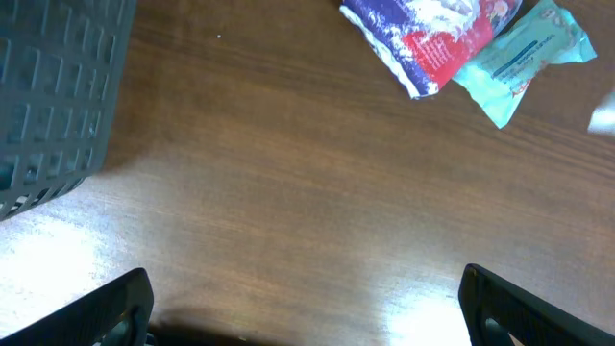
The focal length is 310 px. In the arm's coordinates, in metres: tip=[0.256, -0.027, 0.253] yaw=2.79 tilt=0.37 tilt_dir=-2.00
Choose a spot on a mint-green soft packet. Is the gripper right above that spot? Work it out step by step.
Mint-green soft packet: at (545, 39)
Spot straight below the gripper: (300, 183)
Offset right in the image: about 0.240 m
Offset up in the image: about 0.149 m
Image right, in the arm's axes = (cos(yaw), sin(yaw)) = (cos(2.79), sin(2.79)) = (-0.939, 0.344)
Image up, in the arm's axes = (-sin(yaw), cos(yaw)) = (-0.344, -0.939)
Move = offset right * image right + offset up * image up = 0.240 * (-0.939, 0.344) + 0.149 * (-0.344, -0.939) = (-0.277, -0.057) m
Goal = tip + move = (0.256, -0.027) + (-0.277, -0.057) = (-0.021, -0.084) m
Distance to move = sqrt((-0.277)^2 + (-0.057)^2) = 0.283 m
Lined up (within 0.02 m)? 0.283 >= 0.02, so no
